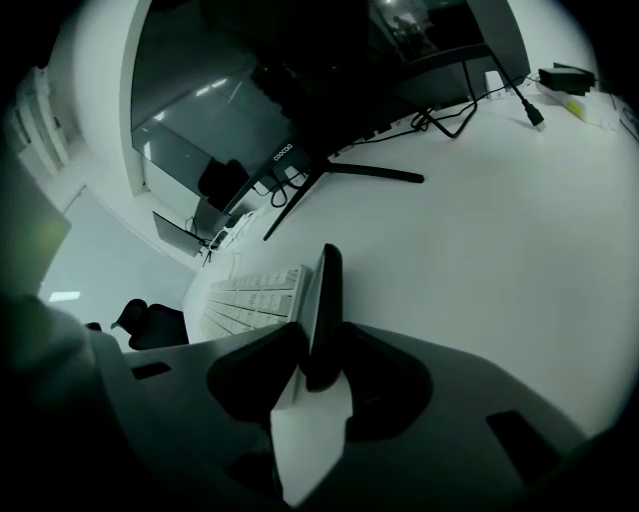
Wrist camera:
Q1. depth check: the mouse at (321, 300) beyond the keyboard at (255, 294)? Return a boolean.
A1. False

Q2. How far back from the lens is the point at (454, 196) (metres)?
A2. Approx. 0.111 m.

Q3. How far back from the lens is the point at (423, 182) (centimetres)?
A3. Approx. 14.3 cm.

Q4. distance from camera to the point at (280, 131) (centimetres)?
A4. Approx. 18.2 cm.

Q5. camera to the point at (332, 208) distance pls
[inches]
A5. Approx. 9.1 in.

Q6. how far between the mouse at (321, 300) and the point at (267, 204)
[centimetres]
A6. Approx. 55.3 cm.

